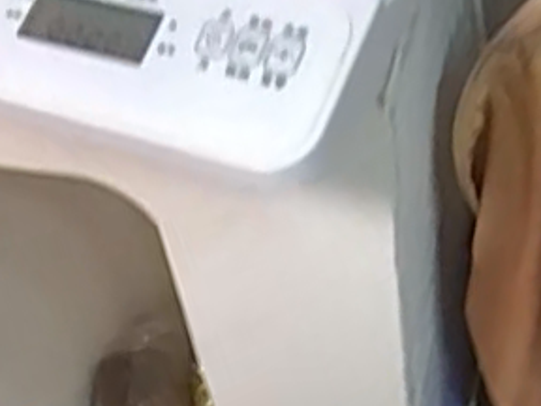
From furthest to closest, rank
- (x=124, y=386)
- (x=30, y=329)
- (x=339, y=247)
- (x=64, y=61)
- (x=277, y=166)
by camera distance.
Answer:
(x=124, y=386) → (x=30, y=329) → (x=339, y=247) → (x=64, y=61) → (x=277, y=166)

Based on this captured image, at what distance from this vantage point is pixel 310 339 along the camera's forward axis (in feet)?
1.79

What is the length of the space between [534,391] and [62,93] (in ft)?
1.00

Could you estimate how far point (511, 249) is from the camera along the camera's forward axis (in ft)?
1.76

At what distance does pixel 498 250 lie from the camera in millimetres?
537

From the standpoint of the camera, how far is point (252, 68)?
388 millimetres

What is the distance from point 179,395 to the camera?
938 millimetres

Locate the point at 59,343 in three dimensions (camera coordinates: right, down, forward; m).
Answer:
(-0.156, 0.104, 0.835)

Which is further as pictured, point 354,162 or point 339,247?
point 339,247

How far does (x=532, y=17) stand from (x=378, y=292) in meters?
0.14

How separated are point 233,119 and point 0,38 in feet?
0.35

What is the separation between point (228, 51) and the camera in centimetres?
39.5

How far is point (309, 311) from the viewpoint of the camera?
1.736 ft

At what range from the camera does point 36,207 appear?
2.378 ft

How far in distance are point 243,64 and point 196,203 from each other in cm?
10.4

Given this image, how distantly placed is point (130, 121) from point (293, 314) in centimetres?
17.1

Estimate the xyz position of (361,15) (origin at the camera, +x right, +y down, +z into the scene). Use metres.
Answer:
(0.031, -0.064, 0.382)

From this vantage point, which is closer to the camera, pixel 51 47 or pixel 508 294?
pixel 51 47

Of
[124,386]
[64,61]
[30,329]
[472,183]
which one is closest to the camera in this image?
[64,61]

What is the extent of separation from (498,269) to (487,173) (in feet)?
0.18

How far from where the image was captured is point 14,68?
42.4 centimetres

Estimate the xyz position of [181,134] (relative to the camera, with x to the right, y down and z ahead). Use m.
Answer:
(-0.031, -0.024, 0.393)

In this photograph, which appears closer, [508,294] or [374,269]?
[374,269]
